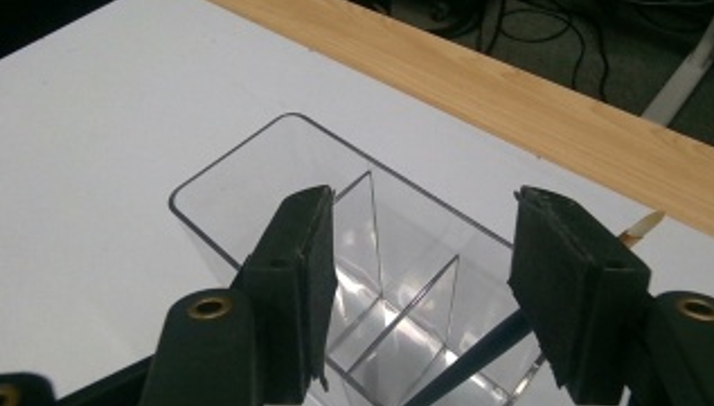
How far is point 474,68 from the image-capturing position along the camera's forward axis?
402 millimetres

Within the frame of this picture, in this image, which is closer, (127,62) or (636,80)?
(127,62)

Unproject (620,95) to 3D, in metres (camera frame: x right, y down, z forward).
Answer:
(0.760, -0.309, 1.370)

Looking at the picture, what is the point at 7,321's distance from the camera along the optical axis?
268mm

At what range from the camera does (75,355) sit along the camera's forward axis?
0.252 metres

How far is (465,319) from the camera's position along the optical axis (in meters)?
0.194

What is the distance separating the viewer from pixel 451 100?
1.248ft

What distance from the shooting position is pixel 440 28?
1.624 m

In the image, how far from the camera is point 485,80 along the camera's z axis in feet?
1.288

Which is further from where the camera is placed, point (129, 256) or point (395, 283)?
point (129, 256)

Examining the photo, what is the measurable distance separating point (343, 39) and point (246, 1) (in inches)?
4.80

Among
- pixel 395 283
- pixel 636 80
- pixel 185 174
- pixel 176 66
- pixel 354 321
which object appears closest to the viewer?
pixel 395 283

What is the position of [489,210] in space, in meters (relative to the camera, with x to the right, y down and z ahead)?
(0.079, 0.005, 0.287)

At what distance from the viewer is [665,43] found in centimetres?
150.6

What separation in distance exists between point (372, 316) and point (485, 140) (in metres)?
0.148

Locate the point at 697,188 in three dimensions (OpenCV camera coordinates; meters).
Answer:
(0.224, -0.010, 0.308)

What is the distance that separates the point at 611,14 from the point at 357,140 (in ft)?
4.642

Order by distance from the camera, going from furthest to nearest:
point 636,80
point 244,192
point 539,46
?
point 539,46 → point 636,80 → point 244,192

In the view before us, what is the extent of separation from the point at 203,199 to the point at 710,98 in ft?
5.238

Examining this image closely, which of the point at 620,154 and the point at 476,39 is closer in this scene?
the point at 620,154

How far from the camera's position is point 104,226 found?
0.303 m

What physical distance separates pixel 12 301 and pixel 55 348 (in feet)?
0.145

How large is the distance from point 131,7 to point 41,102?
133 mm
